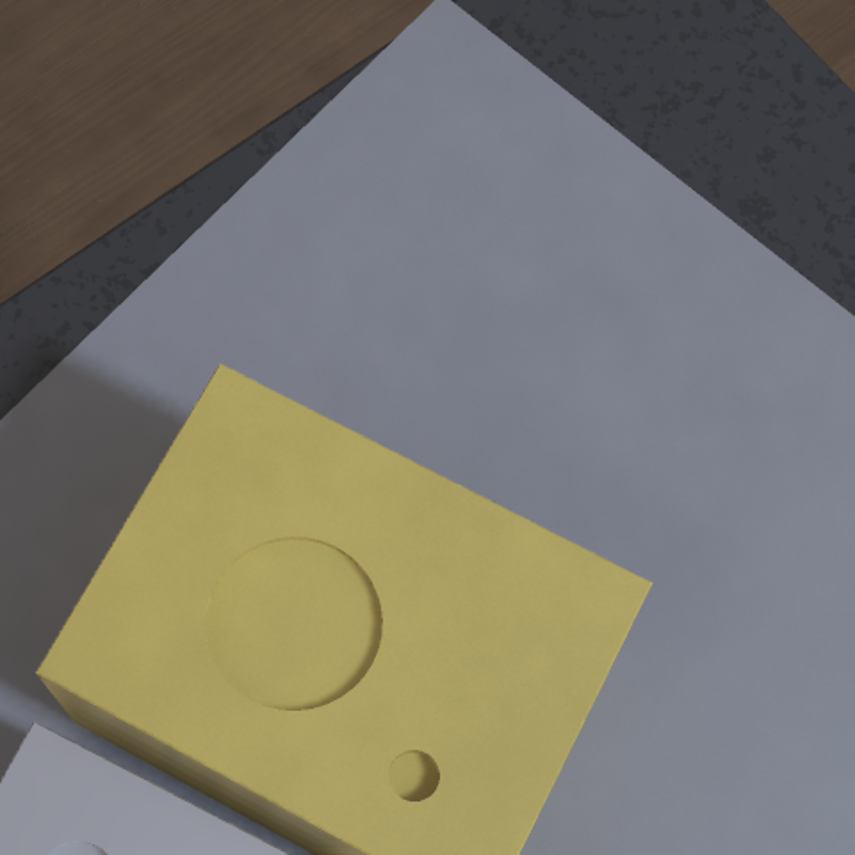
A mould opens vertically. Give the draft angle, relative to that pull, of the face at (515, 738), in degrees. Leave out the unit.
90
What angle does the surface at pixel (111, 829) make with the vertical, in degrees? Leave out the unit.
90
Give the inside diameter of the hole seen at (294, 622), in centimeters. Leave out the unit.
4
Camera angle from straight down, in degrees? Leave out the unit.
19
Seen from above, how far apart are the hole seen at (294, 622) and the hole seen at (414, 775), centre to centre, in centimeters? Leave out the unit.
5
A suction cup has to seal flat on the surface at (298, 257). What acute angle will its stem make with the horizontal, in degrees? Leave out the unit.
90
